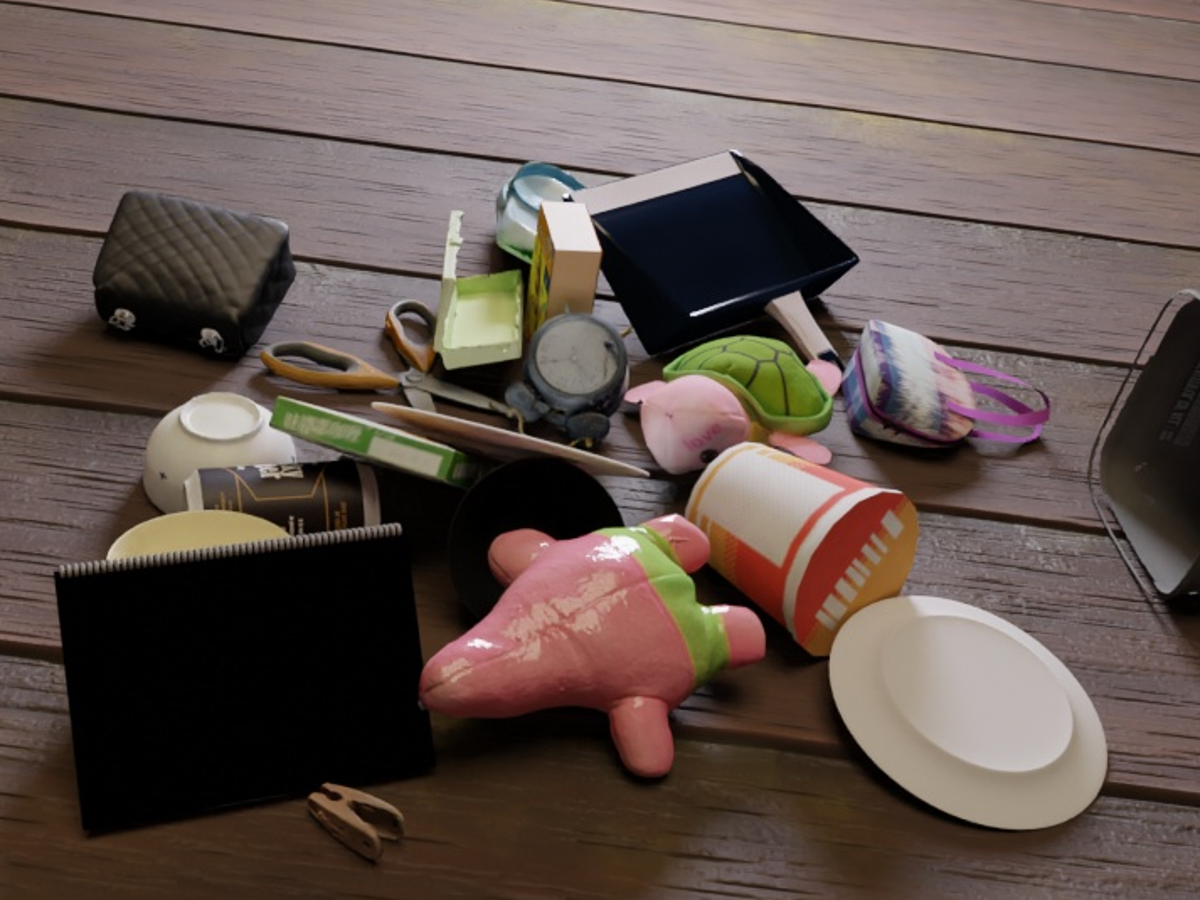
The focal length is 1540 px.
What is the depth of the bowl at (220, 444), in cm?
113.6
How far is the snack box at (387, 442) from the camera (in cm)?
110.9
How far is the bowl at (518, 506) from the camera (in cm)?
106.6
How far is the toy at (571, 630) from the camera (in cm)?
97.4
